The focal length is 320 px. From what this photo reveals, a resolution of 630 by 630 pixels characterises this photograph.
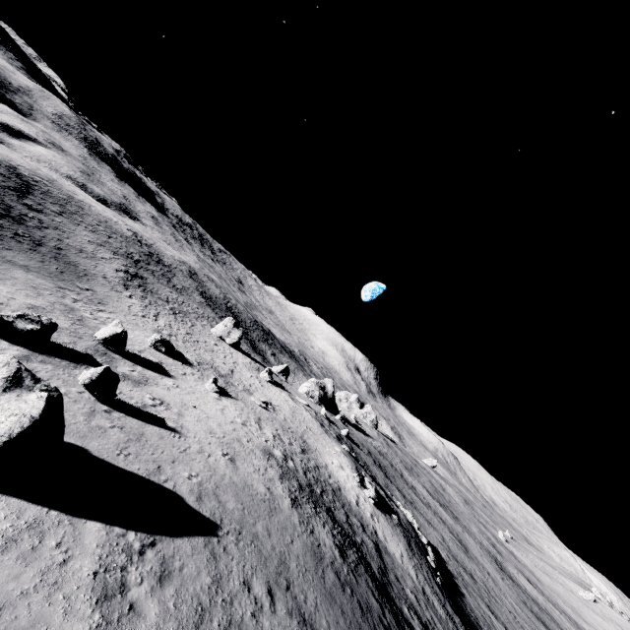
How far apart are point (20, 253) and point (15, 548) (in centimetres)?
3668

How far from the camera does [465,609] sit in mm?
32094

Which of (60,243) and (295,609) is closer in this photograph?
(295,609)

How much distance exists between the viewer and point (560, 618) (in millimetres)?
73062

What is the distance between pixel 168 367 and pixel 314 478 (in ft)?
55.4

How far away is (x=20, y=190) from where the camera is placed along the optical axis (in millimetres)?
44875

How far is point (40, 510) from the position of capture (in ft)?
26.3

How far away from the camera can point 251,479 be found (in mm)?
17188

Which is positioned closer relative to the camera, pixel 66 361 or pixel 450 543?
pixel 66 361

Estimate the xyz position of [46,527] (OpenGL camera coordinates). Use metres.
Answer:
(-6.58, -5.20, -7.72)

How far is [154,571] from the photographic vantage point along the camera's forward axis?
27.9ft

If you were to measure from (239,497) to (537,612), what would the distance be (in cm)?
8217

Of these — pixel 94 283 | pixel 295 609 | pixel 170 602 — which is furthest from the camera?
pixel 94 283

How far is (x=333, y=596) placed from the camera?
13.3m

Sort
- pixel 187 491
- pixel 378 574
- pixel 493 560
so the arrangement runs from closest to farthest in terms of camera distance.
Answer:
pixel 187 491 < pixel 378 574 < pixel 493 560

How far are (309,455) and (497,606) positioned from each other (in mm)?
39036

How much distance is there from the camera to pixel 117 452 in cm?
1204

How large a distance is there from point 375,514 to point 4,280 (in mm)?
37562

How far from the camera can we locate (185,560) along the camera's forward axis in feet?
31.2

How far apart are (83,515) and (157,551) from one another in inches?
91.2

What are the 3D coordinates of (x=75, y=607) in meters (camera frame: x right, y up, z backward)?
(-5.02, -6.14, -6.60)

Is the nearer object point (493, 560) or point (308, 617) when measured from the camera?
point (308, 617)

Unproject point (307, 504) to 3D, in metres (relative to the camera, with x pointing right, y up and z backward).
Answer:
(-0.47, -12.02, -19.98)
